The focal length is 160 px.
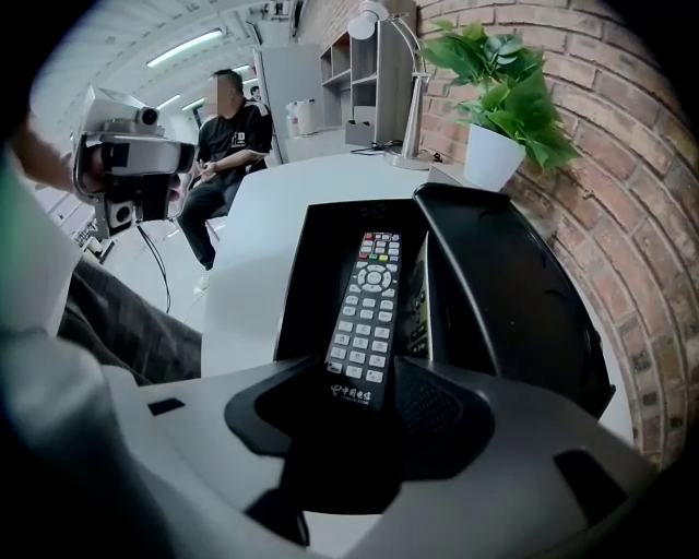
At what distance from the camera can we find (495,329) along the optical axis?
78mm

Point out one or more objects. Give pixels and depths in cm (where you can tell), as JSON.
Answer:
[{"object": "slim black remote control", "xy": [366, 316]}, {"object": "open glossy black case", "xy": [301, 273], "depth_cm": 13.4}]

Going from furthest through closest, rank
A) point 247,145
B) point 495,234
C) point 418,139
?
point 247,145 → point 418,139 → point 495,234

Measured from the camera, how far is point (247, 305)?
166mm

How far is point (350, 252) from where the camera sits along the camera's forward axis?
0.204 meters

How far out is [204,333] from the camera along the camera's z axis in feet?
0.472

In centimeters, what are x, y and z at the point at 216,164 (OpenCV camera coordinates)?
(-80.6, -66.9, 68.4)

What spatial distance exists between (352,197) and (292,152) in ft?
1.801

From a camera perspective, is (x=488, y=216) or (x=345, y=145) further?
(x=345, y=145)

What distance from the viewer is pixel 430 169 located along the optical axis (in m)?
0.293

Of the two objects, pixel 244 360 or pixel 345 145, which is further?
pixel 345 145

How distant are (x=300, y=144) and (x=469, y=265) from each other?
0.908m

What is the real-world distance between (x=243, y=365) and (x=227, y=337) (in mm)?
37

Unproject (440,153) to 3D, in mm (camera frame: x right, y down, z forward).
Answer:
(278, -404, 423)

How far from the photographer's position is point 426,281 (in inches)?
4.91

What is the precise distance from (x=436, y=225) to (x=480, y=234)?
42mm

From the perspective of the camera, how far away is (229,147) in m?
0.677

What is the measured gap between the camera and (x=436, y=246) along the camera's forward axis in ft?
0.420
